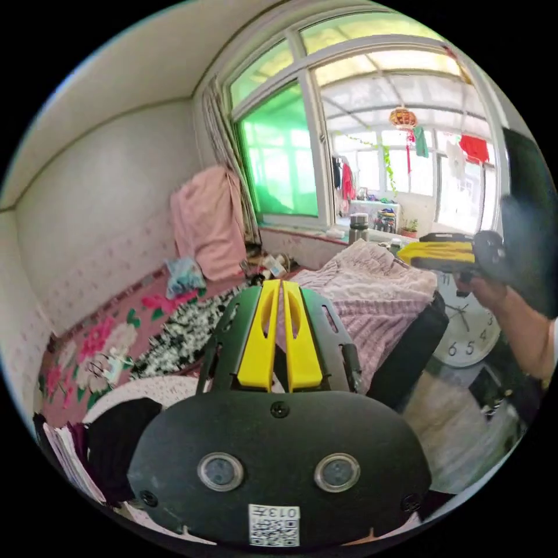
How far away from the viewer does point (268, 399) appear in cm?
4.9

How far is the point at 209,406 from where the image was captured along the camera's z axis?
4.4cm

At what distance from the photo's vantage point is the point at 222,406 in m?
0.045

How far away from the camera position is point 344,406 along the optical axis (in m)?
0.045

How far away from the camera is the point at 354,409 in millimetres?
44

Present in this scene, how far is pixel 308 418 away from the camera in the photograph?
4.3 cm

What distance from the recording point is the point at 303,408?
0.046m

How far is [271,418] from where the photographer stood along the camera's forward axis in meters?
0.043

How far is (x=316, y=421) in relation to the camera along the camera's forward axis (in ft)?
0.137
